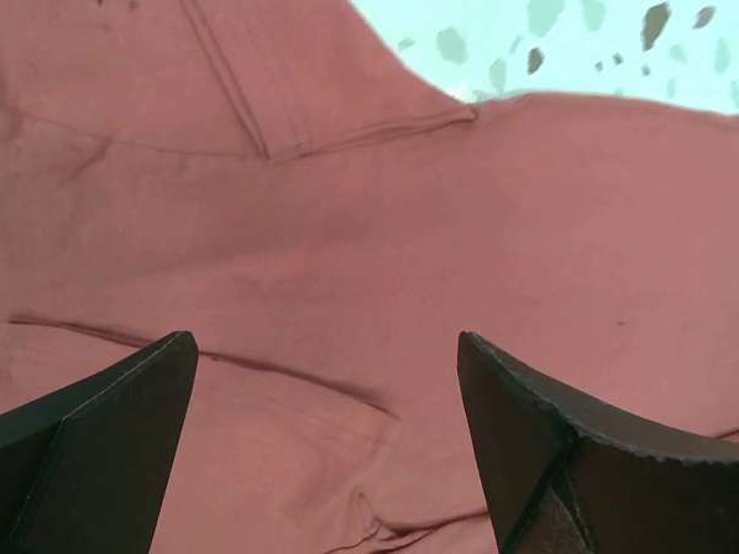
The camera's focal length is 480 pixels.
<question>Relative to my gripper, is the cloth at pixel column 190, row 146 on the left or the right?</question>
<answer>left</answer>
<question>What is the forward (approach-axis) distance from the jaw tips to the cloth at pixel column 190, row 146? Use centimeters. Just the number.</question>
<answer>10.4</answer>
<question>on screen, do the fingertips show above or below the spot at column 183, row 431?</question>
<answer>above</answer>
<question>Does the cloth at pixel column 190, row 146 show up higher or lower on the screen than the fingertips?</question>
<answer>higher</answer>
